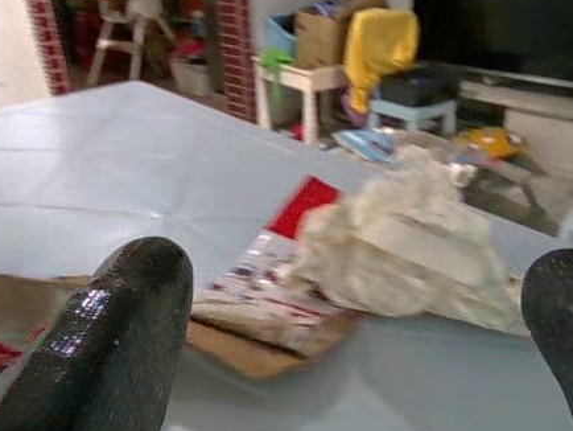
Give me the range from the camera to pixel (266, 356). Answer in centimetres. Around 24.4 centimetres.
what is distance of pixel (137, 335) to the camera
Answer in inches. Around 2.9 inches.
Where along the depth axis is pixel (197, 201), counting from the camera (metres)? Around 0.432 metres.
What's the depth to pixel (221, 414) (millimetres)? Around 231 millimetres.
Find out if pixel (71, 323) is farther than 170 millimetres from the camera No.
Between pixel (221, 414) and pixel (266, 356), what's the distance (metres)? Around 0.031 metres.
